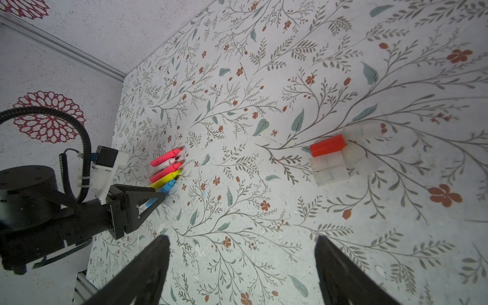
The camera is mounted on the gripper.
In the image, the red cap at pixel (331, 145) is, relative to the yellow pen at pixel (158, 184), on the right.
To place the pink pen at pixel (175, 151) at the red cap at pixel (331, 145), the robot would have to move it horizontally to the right in the image.
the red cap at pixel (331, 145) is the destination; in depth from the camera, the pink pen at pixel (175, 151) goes closer
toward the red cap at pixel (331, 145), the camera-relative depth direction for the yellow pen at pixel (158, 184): closer
